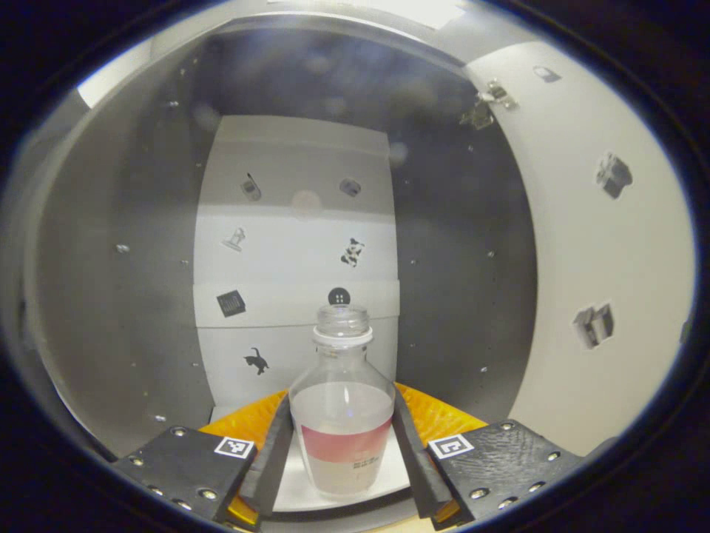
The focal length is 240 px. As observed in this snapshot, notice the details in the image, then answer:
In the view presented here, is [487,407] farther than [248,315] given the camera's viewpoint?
No

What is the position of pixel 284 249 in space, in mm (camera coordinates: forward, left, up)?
(380, 117, 32)

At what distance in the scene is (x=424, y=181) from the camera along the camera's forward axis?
37.7 centimetres

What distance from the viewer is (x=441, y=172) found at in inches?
13.09

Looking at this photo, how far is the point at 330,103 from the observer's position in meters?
0.343

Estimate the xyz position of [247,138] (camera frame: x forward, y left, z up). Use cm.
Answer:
(36.3, 20.5, 28.5)

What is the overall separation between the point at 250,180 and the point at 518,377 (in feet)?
1.700

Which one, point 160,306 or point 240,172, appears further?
point 240,172

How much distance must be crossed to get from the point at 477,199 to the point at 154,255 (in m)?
0.392

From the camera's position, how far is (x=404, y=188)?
1.422 feet

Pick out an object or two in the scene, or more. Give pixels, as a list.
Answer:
- cabinet door (602,260)
- clear bottle (343,414)

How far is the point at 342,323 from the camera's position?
112 mm

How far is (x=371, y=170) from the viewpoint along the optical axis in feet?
1.498

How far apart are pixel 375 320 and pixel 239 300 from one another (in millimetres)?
245

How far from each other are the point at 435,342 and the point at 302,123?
0.541m

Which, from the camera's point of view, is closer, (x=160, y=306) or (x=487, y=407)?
(x=160, y=306)

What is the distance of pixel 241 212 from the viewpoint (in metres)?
0.356

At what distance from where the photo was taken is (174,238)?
237 mm
